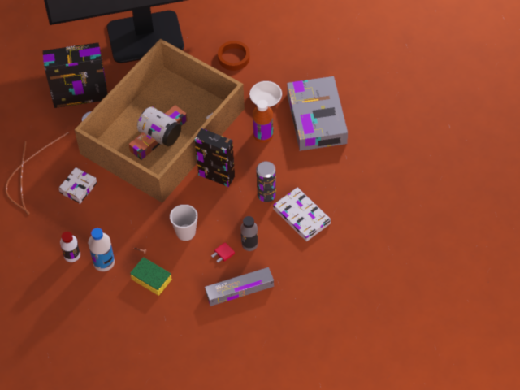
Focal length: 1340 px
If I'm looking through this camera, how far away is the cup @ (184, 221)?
3.71 metres or so.
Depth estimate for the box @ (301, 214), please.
The box @ (301, 214) sits about 3.71 metres away.
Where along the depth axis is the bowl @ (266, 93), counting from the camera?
About 3.97 metres from the camera.
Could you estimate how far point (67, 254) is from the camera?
Maybe 3.64 metres.
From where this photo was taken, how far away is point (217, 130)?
3.85 metres or so.
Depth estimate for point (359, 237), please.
Roughly 3.70 metres from the viewpoint.
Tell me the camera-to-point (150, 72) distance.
The camera is 3.97 metres from point (150, 72).
